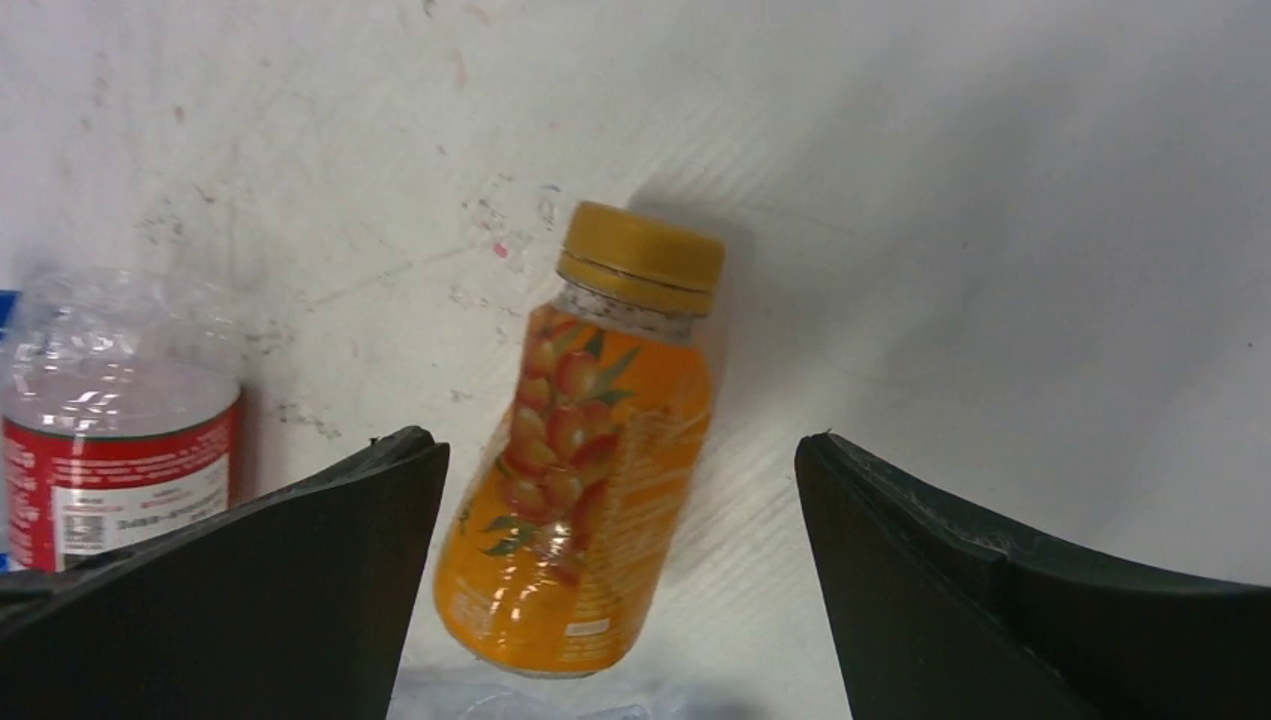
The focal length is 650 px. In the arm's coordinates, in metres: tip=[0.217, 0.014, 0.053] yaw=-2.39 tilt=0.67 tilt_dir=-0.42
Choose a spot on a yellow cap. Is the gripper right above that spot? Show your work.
Yellow cap: at (637, 258)
Spot straight below the gripper: (617, 438)
Offset right in the picture ≈ 0.003 m
Offset up in the picture ≈ 0.041 m
Picture right, in the arm's axes = (cos(yaw), sin(yaw)) = (cos(-2.39), sin(-2.39)) = (-0.731, -0.683)
Picture up, in the arm's axes = (-sin(yaw), cos(yaw)) = (0.683, -0.731)
Move = offset right × picture right + offset up × picture up = 0.003 × (-0.731, -0.683) + 0.041 × (0.683, -0.731) = (0.026, -0.032) m
Target = tip + move = (0.217, 0.014) + (0.026, -0.032) = (0.243, -0.018) m
Length of the move = √(0.026² + (-0.032)²) = 0.041 m
Lined up (within 0.02 m)? 0.041 ≥ 0.02, so no
